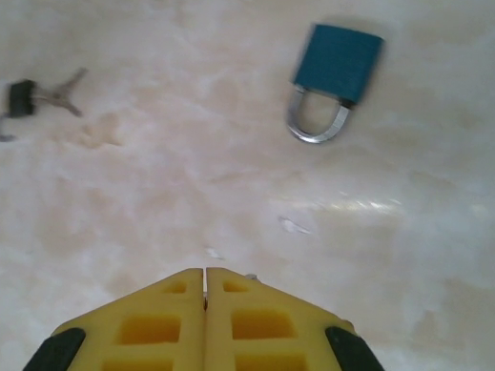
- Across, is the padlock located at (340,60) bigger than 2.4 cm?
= Yes
